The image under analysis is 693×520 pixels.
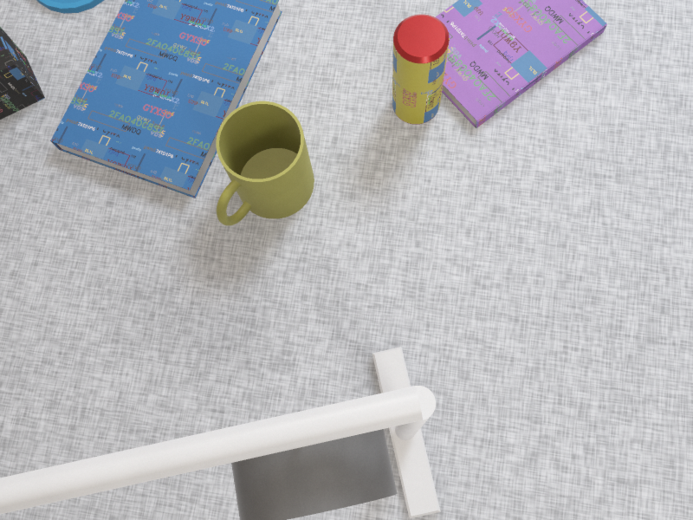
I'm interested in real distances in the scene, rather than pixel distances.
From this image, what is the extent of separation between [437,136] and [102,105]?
372 millimetres

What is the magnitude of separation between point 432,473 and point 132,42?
571 millimetres

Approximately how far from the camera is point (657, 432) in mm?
703

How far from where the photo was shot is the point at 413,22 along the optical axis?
689mm

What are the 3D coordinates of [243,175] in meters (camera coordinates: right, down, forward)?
(-0.112, -0.092, 0.796)

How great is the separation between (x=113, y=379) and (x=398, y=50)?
43.4 centimetres

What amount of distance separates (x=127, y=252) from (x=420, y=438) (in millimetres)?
365

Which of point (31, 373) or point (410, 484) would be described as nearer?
point (410, 484)

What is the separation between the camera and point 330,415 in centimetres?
41.1

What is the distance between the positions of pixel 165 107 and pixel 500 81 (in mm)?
369

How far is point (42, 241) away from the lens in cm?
79.1

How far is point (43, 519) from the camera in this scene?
2.330 feet

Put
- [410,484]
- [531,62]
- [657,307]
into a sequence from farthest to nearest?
[531,62], [657,307], [410,484]

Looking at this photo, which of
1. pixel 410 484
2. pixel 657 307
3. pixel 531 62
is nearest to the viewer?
pixel 410 484

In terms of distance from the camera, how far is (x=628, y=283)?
745 millimetres

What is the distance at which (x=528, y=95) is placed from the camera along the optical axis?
809 millimetres

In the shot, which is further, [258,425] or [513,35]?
[513,35]

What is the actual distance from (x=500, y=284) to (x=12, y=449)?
1.711ft

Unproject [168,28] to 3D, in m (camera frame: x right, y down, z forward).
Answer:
(-0.203, -0.264, 0.829)

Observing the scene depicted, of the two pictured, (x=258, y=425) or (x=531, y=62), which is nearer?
(x=258, y=425)

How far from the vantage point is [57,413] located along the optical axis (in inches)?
29.06

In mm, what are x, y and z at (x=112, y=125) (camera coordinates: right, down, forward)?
(-257, -148, 798)

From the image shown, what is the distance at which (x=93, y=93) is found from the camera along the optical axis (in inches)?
31.91
